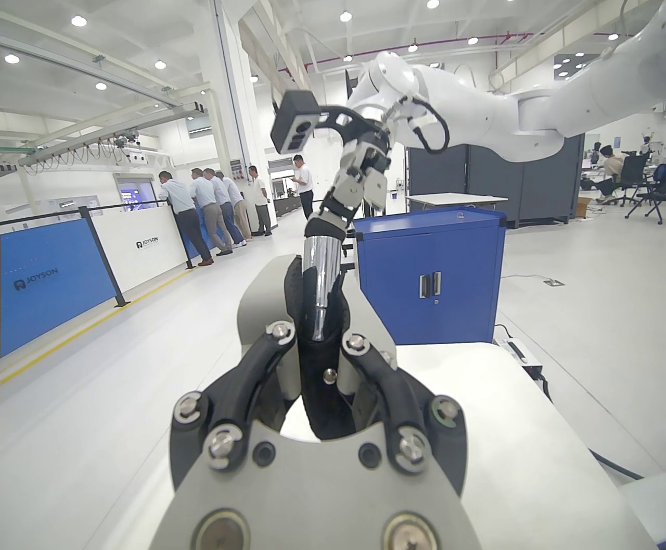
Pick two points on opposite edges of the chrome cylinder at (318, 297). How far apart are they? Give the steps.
Real size ≈ 5.0 cm
Edge pixels: (316, 340), (323, 235)
Size in the image = √((323 − 316)² + (340 − 235)²) = 105 px
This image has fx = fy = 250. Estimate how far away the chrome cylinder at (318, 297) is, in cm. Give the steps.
Depth = focal length × real size ÷ size in the image = 250 × 5.0 ÷ 105 = 11.9 cm
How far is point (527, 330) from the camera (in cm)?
155.5
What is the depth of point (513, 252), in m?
2.90
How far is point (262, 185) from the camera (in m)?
5.39
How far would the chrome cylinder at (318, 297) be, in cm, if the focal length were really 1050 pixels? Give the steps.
Depth = focal length × real size ÷ size in the image = 1050 × 5.0 ÷ 105 = 50.0 cm
